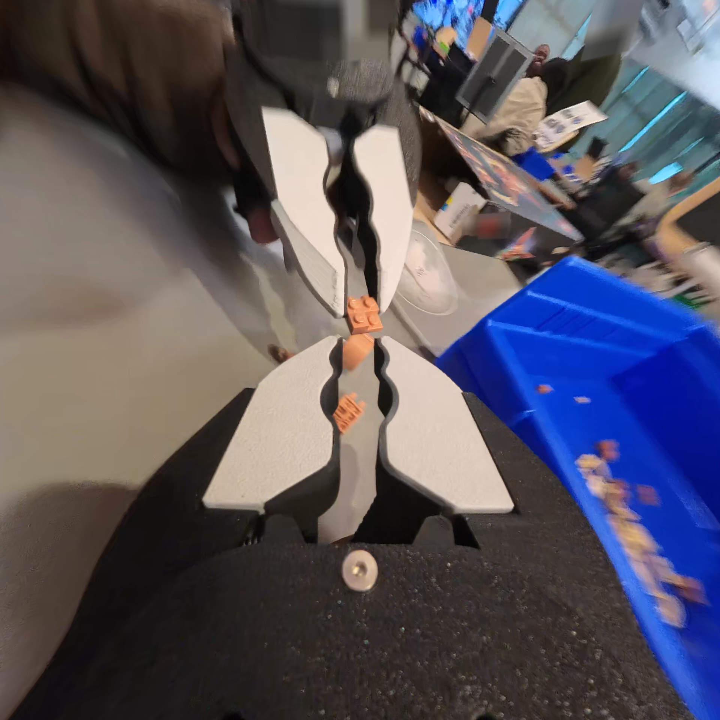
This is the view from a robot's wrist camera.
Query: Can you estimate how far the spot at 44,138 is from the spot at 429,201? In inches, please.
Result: 17.6 in
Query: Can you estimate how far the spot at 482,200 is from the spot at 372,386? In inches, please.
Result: 12.4 in
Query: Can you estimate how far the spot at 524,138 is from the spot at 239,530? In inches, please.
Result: 108.0 in
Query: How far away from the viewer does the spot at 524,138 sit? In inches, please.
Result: 80.2 in
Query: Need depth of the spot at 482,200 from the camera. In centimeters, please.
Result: 38.9 cm
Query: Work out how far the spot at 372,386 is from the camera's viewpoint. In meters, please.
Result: 0.222 m
